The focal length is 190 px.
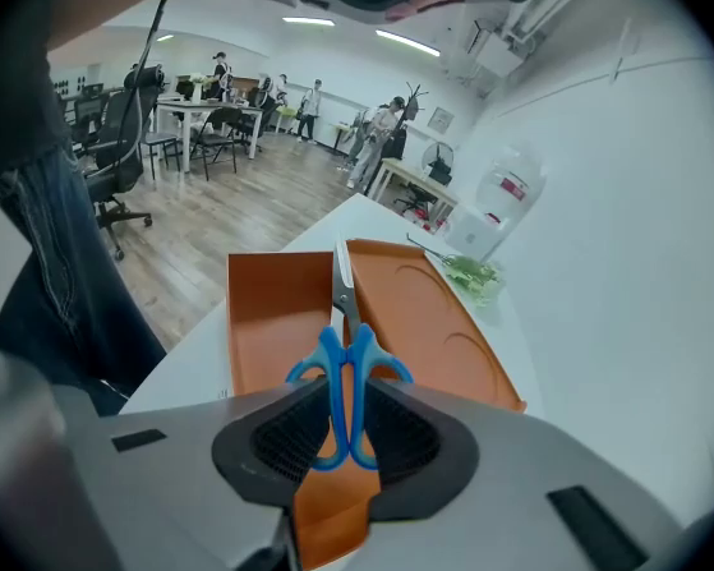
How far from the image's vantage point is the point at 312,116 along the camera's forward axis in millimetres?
3791

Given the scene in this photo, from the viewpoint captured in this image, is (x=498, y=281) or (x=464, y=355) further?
(x=498, y=281)

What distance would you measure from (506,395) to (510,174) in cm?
124.0

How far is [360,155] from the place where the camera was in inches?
115.16

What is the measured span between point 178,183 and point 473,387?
97.05 inches

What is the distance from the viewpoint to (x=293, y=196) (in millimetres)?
2037

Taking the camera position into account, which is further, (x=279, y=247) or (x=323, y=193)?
(x=323, y=193)

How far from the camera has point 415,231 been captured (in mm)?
554

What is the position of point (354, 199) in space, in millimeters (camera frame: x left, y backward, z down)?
(6, -535, -250)

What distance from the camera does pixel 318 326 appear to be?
21.8cm

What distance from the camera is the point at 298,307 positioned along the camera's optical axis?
0.22 m

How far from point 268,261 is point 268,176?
2579 millimetres

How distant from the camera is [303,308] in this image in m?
0.22

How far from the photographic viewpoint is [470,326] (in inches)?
8.77

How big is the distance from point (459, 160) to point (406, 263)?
4279 millimetres

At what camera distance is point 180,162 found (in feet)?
4.98

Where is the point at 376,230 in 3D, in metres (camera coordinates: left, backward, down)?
(-0.046, -0.450, -0.131)

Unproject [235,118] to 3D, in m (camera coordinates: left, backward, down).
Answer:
(1.401, -1.586, -1.975)

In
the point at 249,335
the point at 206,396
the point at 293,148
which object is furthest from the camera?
the point at 293,148

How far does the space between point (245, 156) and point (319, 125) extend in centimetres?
312.7

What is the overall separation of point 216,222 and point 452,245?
68.38 inches

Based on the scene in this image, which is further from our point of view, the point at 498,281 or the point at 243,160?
the point at 243,160

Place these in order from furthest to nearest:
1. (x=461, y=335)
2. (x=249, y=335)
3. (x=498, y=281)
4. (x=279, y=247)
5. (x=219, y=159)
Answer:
1. (x=219, y=159)
2. (x=279, y=247)
3. (x=498, y=281)
4. (x=461, y=335)
5. (x=249, y=335)
